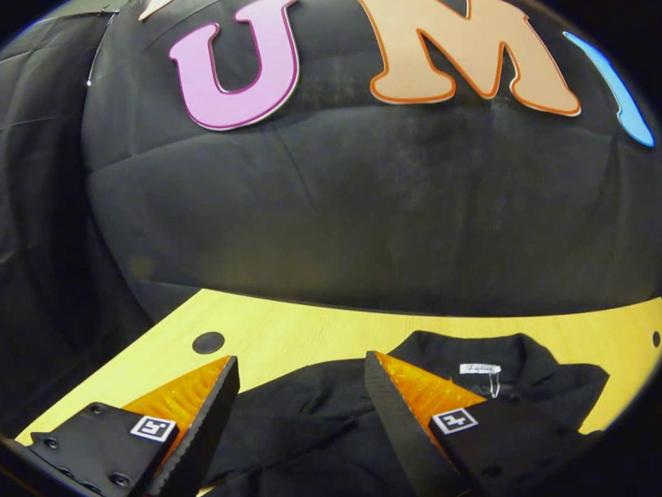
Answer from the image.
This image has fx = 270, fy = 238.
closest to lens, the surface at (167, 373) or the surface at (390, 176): surface at (167, 373)
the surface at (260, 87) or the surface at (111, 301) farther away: surface at (111, 301)
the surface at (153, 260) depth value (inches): 21.2
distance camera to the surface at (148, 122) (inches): 14.8
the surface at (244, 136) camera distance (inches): 15.0
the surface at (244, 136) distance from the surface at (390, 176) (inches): 9.3
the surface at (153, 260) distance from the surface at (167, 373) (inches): 15.1
